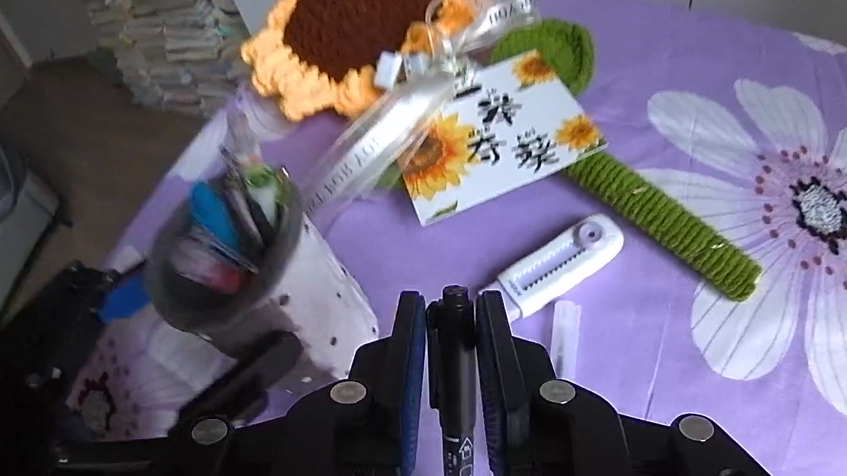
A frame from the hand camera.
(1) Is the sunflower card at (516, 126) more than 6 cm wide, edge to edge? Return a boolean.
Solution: True
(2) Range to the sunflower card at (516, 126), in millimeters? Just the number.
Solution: 256
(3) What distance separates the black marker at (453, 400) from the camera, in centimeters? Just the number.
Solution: 11.4
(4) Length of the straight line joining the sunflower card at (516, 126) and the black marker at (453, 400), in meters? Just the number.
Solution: 0.173
